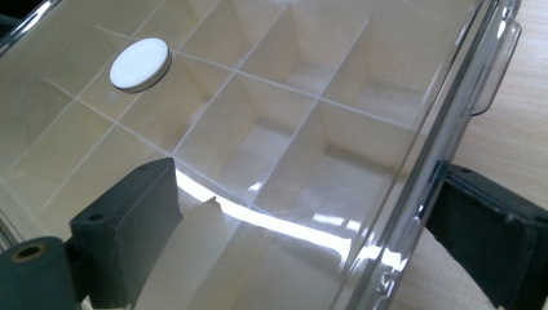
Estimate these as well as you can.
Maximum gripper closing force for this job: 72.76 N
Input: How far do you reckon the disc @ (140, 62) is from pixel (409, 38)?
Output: Roughly 15.1 cm
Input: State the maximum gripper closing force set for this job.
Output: The maximum gripper closing force is 72.76 N.
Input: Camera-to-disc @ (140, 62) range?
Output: Roughly 14.7 cm
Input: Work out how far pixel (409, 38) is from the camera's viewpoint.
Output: Roughly 16.2 cm
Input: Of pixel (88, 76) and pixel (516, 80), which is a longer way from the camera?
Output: Pixel (88, 76)
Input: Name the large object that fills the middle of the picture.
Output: clear plastic compartment box
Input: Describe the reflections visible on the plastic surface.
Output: bright, glossy white glare
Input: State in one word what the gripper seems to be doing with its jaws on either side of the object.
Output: grasping
